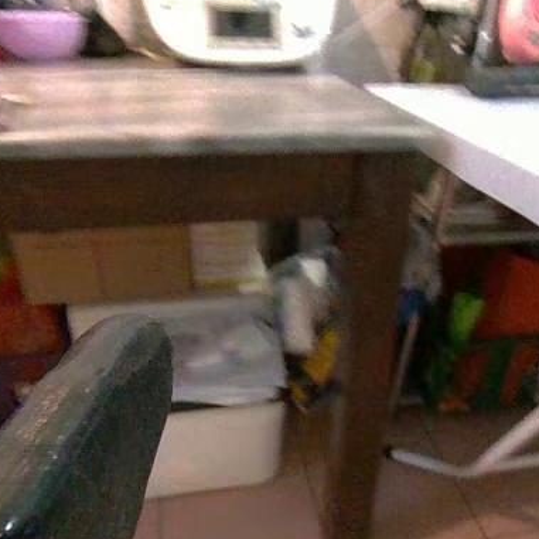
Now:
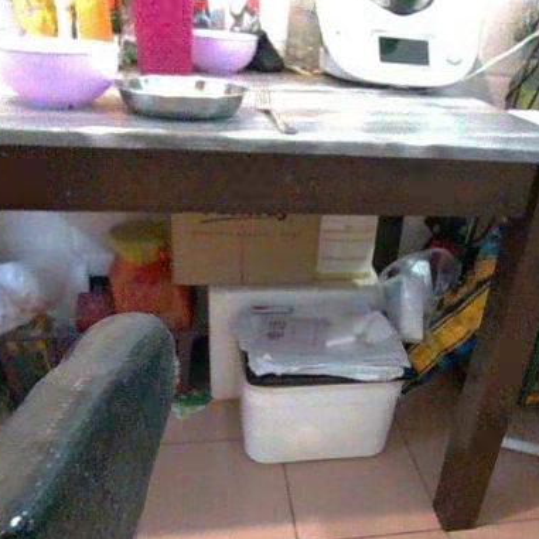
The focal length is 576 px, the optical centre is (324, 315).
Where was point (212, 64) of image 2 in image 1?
[28, 51]
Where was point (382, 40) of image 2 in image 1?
[220, 12]
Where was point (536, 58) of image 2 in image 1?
[420, 23]
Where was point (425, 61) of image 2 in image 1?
[268, 34]
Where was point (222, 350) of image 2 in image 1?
hidden
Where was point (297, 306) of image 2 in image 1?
[170, 320]
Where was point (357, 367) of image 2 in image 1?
[220, 390]
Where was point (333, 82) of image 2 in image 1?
[169, 65]
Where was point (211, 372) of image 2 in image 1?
hidden
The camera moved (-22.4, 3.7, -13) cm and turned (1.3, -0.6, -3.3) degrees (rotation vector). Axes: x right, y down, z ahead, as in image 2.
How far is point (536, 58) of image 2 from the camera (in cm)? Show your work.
Match in image 1: (420, 23)
Lens distortion: small
Without the rotation = (420, 23) rotated by (-1.3, 0.6, 3.3) degrees = (441, 45)
Disparity in x = 441 - 536 = -95 px
Pixels from centre = 441 - 324 = 117 px
Depth = (focal length * move right - pixels from centre * move ahead) / disparity = (576 * (-22.4) - 117 * (-13)) / (-95) = (-12902.4 - (-1521)) / (-95) = -11381.4 / (-95) = 119.8 cm
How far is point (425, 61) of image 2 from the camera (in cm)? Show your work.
Match in image 1: (268, 34)
Lens distortion: small
Without the rotation = (268, 34) rotated by (-1.3, 0.6, 3.3) degrees = (290, 48)
Disparity in x = 290 - 425 = -135 px
Pixels from centre = 290 - 324 = -34 px
Depth = (focal length * move right - pixels from centre * move ahead) / disparity = (576 * (-22.4) - (-34) * (-13)) / (-135) = (-12902.4 - 442) / (-135) = -13344.4 / (-135) = 98.8 cm
